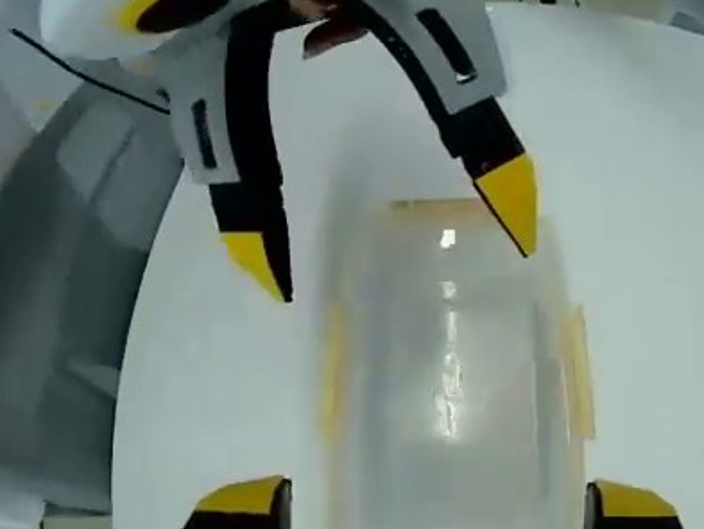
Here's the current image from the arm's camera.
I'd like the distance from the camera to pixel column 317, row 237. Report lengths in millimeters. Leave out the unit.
295
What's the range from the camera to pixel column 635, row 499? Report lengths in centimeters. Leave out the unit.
6.5
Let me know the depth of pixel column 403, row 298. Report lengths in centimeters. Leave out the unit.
24.9
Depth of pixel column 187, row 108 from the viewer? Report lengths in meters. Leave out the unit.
0.127
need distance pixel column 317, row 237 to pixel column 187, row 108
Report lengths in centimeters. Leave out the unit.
17.6
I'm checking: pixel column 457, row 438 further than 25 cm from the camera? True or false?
False.
